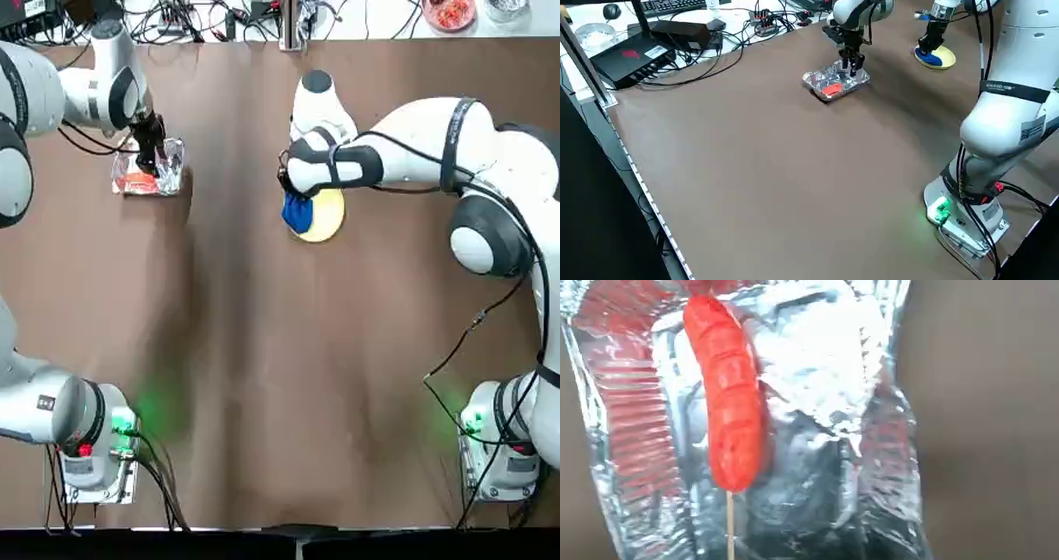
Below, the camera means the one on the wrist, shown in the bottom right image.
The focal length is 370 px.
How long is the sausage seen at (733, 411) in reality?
Around 9.9 centimeters, longest side.

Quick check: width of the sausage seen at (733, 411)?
Somewhere near 2.7 centimeters.

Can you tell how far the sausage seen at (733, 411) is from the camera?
About 19.3 centimeters.

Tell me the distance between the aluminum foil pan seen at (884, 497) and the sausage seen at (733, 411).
About 8.7 centimeters.

